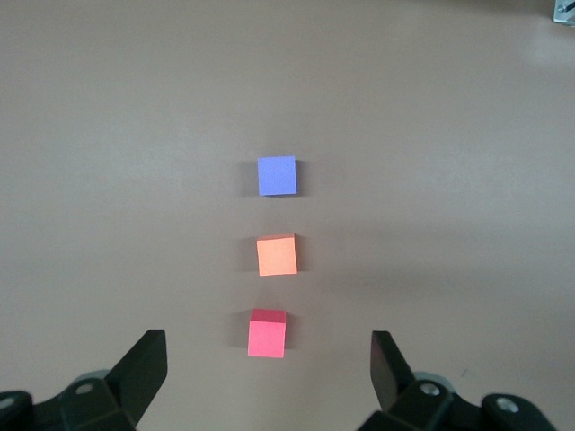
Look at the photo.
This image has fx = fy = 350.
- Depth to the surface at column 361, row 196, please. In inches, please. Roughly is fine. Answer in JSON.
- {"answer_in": 25}
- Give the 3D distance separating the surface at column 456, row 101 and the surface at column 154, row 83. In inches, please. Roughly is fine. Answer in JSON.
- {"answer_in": 21}
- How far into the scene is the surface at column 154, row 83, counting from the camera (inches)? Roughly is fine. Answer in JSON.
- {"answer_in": 24}
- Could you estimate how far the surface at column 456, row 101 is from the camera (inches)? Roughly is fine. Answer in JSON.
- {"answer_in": 24}
